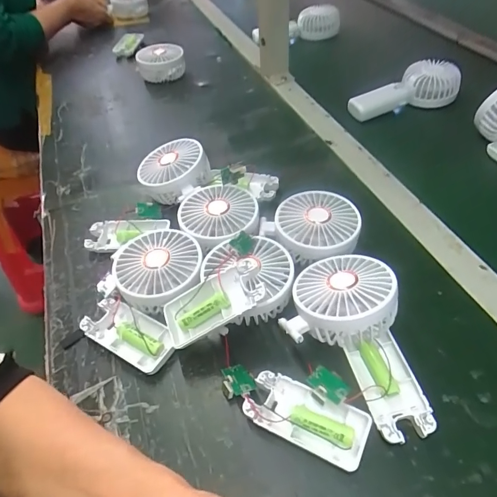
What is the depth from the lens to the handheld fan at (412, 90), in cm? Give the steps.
Opposite edges: (349, 100), (461, 79)
True size across the view: about 18.0 cm
Size in the image = sqrt((461 - 349)^2 + (100 - 79)^2) = 114 px
Focal length: about 400 px
Distance = focal length * true size / size in the image = 400 * 18.0 / 114 = 63.2 cm
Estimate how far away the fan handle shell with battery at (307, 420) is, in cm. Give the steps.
Opposite edges: (245, 397), (362, 454)
True size across the view: about 10.2 cm
Size in the image = sqrt((362 - 245)^2 + (454 - 397)^2) = 130 px
Distance = focal length * true size / size in the image = 400 * 10.2 / 130 = 31.4 cm
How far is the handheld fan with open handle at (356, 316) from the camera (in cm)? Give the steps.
Opposite edges: (297, 276), (436, 427)
True size across the view: about 17.1 cm
Size in the image = sqrt((436 - 297)^2 + (427 - 276)^2) = 205 px
Distance = focal length * true size / size in the image = 400 * 17.1 / 205 = 33.4 cm
